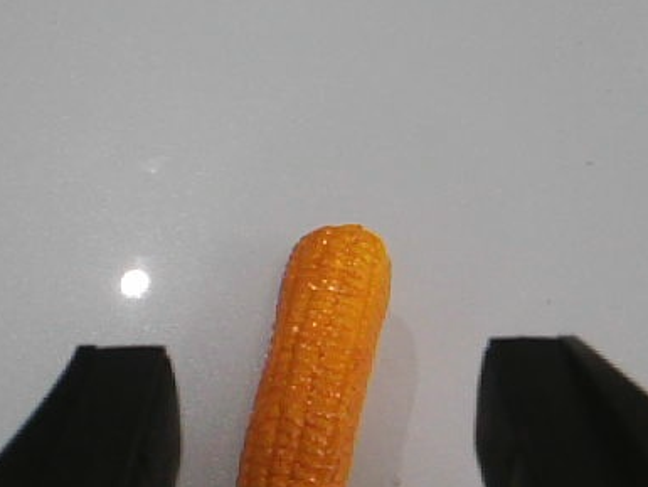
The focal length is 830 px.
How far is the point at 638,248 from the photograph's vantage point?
389 millimetres

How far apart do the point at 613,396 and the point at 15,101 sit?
1.326 ft

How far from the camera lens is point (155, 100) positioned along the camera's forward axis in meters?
0.440

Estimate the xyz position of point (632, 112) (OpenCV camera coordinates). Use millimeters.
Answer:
(162, -69, 437)

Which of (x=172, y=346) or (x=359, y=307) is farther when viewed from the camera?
(x=172, y=346)

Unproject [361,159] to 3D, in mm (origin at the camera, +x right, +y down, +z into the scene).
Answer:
(19, -43, 418)

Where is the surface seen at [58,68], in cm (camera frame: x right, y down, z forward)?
(-14.8, -9.7, 45.3)

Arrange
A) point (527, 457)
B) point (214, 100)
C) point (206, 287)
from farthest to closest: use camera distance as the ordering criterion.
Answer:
point (214, 100) > point (206, 287) > point (527, 457)

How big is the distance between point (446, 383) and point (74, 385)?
0.264 meters

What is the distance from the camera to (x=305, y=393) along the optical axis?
0.992ft

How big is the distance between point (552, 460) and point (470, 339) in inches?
10.71

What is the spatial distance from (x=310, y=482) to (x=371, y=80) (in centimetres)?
23.5

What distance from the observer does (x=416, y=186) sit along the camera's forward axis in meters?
0.408

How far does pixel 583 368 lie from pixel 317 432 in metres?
0.200

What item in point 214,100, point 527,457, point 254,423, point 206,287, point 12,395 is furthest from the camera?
point 214,100

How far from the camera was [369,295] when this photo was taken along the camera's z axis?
0.326 m

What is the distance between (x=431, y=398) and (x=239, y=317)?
89mm

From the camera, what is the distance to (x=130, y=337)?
0.361 metres

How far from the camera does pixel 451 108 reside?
1.435ft

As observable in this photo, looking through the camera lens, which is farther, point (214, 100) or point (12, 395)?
point (214, 100)

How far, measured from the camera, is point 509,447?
0.101 meters

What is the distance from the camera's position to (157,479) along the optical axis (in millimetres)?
101

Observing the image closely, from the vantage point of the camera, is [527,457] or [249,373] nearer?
[527,457]
